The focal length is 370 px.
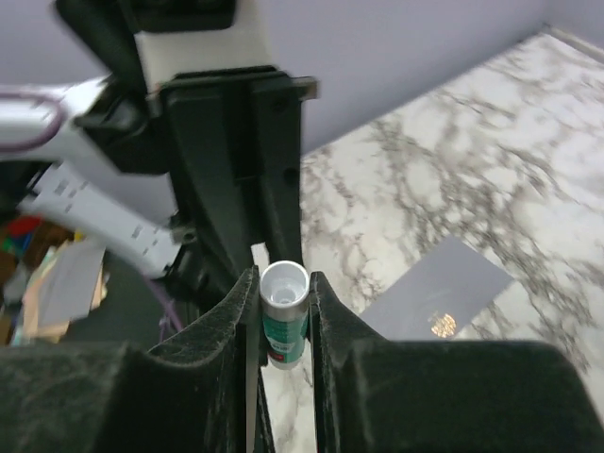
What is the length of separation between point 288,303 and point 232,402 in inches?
1.97

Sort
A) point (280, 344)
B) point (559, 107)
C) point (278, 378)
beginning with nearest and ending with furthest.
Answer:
1. point (280, 344)
2. point (278, 378)
3. point (559, 107)

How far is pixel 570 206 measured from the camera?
50.4cm

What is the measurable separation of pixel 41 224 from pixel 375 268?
2.479 metres

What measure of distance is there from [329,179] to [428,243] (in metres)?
0.243

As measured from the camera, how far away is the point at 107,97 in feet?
0.768

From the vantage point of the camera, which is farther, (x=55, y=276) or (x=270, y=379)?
(x=55, y=276)

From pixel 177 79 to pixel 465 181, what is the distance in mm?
535

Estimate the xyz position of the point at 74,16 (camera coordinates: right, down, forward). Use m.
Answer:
(-0.121, -0.112, 0.192)

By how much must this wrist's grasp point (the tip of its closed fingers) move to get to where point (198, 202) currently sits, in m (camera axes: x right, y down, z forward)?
(-0.042, -0.032, 0.018)

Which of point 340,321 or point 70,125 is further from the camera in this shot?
point 70,125

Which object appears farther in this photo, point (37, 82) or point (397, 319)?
point (37, 82)

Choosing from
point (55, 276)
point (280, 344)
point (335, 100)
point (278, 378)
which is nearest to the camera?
point (280, 344)

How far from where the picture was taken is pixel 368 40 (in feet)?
2.259

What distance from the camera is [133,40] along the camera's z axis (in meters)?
0.198

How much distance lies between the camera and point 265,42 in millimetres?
171

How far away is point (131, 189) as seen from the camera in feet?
2.657

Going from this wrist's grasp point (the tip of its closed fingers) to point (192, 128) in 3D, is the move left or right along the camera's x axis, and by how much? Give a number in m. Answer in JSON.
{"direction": "left", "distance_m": 0.041}

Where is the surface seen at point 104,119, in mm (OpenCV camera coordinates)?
(-129, -70, 235)

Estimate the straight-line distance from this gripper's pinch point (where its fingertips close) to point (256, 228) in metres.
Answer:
0.051

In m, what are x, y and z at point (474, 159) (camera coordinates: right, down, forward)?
(0.281, -0.115, 0.610)

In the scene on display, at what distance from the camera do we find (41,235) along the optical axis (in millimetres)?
2240

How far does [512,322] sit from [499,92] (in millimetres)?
436

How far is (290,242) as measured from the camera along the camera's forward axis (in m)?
0.171

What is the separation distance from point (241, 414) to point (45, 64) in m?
0.712

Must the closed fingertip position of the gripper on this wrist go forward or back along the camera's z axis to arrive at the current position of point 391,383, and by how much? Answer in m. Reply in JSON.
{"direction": "back", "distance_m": 0.115}

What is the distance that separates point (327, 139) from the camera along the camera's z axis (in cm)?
82.6
